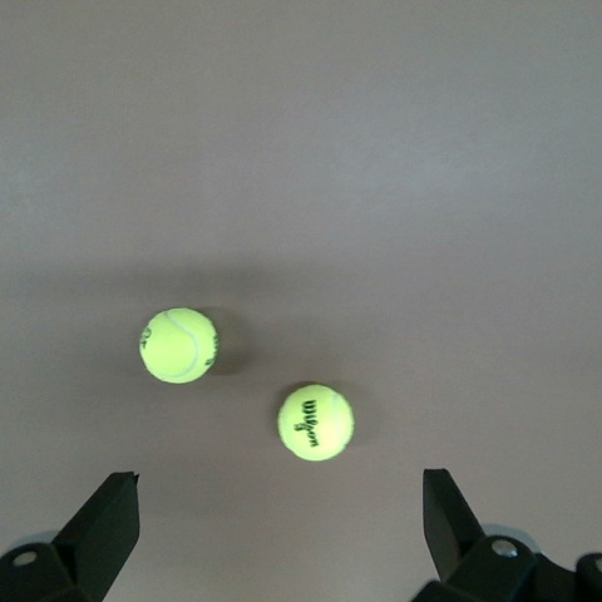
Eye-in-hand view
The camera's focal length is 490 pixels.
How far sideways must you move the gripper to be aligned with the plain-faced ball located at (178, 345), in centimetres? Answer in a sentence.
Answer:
Lining my fingers up with the plain-faced ball located at (178, 345) takes a sideways move of 10.1 centimetres left.
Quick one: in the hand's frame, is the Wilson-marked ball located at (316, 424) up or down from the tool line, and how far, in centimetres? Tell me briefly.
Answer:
Move the gripper 7.7 centimetres down.
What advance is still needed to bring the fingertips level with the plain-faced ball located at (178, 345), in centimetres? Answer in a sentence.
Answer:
Depth-wise, along the approach, the plain-faced ball located at (178, 345) lies in front of the fingers by 25.3 centimetres.
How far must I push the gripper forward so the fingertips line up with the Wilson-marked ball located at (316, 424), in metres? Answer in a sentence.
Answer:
The remaining forward travel before the fingers are even with the Wilson-marked ball located at (316, 424) is 0.254 metres.
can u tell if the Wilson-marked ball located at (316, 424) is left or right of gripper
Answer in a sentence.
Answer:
To bring the tool in line with the Wilson-marked ball located at (316, 424), nudge it right.
